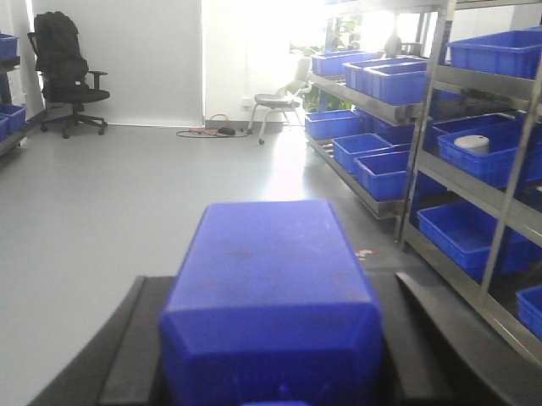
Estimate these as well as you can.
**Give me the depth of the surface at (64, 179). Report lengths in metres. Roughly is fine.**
2.89 metres

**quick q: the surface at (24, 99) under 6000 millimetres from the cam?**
Yes

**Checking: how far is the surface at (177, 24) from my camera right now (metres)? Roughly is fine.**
4.13 metres

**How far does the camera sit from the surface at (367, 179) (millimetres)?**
2421 millimetres

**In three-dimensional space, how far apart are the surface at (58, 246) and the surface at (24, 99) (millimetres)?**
2435 millimetres

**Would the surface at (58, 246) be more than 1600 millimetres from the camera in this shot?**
Yes

